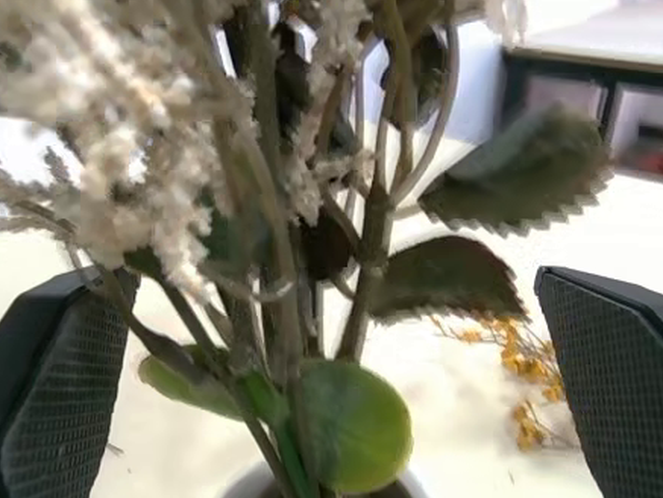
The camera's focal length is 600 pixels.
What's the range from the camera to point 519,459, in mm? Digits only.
314
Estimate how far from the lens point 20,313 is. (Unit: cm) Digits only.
7.5
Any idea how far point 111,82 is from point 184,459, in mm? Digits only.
279
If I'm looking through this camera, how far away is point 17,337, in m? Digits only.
0.070
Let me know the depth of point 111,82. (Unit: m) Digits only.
0.059
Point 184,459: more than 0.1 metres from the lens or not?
yes
